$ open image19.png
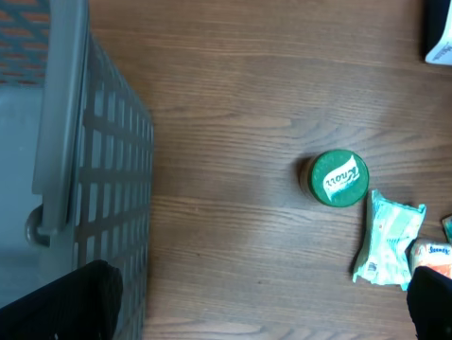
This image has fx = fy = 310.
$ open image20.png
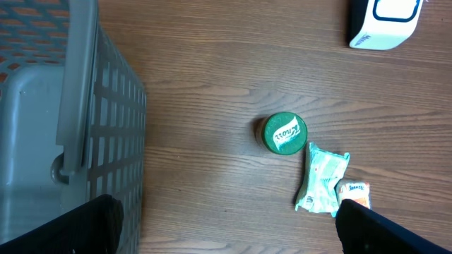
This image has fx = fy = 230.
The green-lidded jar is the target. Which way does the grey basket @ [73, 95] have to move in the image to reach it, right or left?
right
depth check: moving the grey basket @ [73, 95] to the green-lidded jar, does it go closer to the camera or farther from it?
farther
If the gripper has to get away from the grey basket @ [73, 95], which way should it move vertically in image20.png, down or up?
down
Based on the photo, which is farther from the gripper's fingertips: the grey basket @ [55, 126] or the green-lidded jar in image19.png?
the green-lidded jar
